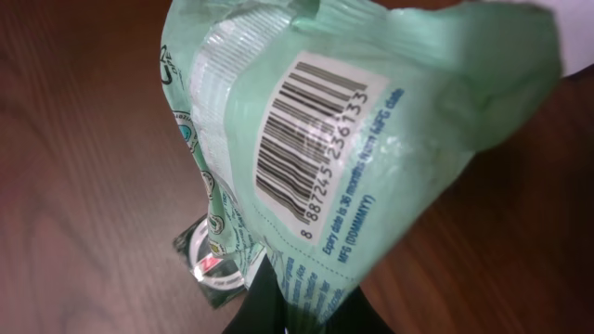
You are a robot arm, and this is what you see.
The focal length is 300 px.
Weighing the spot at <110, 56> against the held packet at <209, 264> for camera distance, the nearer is the held packet at <209, 264>.
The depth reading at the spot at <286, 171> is 6.2 cm.
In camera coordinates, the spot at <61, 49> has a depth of 29.3 cm.
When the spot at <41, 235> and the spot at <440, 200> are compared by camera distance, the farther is the spot at <41, 235>.
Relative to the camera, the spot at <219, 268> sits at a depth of 22.0 cm.
